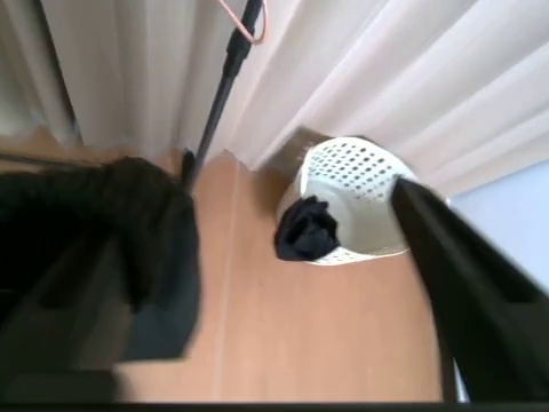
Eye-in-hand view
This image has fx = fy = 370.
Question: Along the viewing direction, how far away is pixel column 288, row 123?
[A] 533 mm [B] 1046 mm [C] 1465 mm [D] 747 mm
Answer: [B]

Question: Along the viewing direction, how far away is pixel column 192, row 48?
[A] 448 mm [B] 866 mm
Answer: [B]

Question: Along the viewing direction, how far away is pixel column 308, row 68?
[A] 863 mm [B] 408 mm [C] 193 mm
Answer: [A]

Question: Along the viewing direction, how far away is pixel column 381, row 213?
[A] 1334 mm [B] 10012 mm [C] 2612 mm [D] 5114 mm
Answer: [A]

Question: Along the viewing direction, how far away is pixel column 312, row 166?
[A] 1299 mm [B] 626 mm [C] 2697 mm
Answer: [A]

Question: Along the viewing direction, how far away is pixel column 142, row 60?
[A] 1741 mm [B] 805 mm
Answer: [B]

